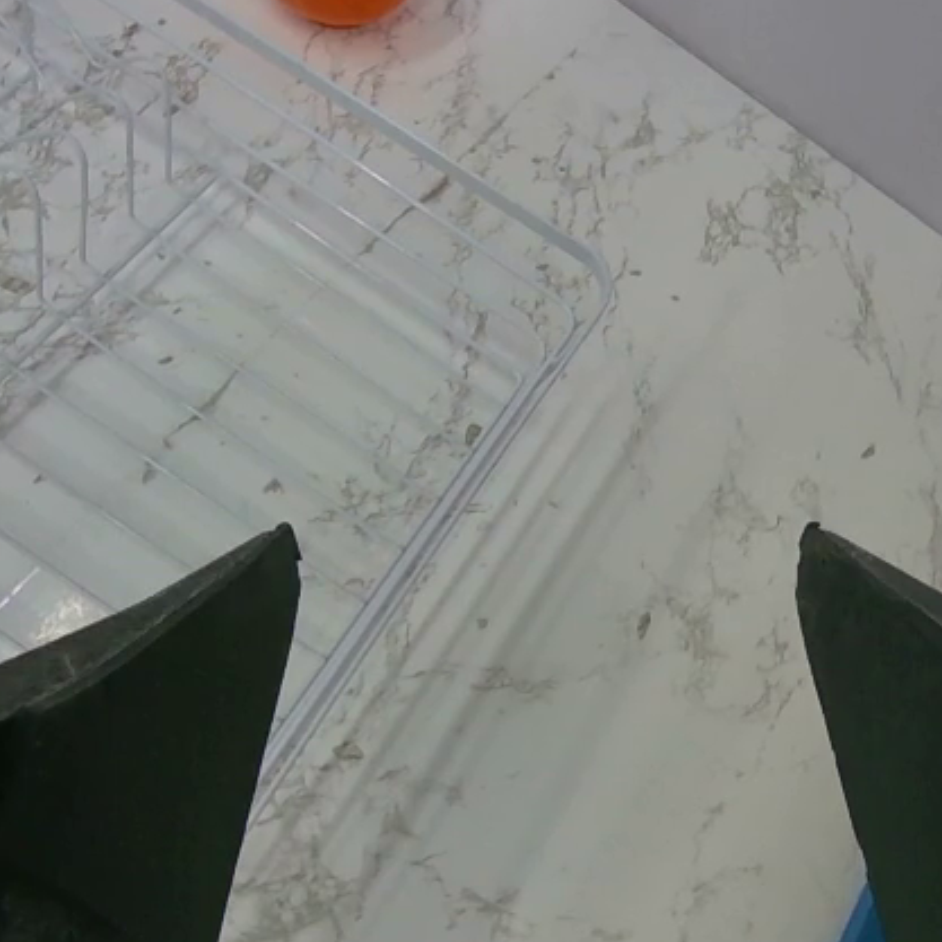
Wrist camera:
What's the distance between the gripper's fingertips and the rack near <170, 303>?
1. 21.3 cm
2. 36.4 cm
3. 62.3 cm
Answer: 2
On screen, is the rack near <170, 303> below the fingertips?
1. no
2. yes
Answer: 1
